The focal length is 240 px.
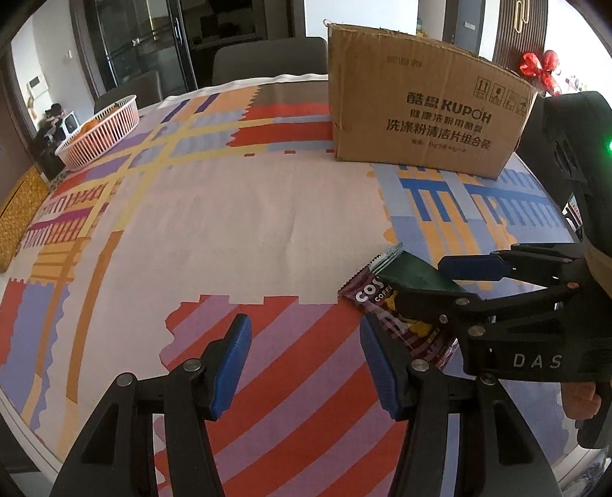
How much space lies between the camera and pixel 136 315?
162 mm

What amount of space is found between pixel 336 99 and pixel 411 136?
0.285ft

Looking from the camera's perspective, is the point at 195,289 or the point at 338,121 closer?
the point at 195,289

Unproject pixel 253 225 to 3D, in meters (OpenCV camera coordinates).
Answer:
(-0.047, -0.020, 0.212)

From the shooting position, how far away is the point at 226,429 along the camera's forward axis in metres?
0.115

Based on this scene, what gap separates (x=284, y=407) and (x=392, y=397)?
0.090 m

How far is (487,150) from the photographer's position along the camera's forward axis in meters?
0.214

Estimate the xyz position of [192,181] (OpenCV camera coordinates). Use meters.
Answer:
(-0.134, -0.080, 0.260)

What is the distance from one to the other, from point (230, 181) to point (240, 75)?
60.2cm

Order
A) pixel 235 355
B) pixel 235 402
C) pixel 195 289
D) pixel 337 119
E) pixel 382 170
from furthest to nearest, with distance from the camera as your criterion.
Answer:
pixel 382 170
pixel 337 119
pixel 195 289
pixel 235 402
pixel 235 355

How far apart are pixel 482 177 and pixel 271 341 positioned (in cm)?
31.8

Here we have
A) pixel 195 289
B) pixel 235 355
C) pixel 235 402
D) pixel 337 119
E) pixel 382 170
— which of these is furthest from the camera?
pixel 382 170

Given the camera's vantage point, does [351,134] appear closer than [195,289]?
No

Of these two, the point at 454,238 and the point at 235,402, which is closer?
the point at 235,402

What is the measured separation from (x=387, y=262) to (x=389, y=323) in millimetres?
41

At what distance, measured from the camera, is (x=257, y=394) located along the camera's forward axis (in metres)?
0.130

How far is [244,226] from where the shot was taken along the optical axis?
0.694 ft

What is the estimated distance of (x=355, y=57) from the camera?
159 millimetres

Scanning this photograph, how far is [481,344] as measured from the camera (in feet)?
0.216

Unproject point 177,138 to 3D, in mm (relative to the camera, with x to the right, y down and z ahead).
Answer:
(-219, -191, 344)

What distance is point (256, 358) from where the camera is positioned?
14.5cm

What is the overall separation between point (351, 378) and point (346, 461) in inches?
2.20

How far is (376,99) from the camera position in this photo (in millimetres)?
193
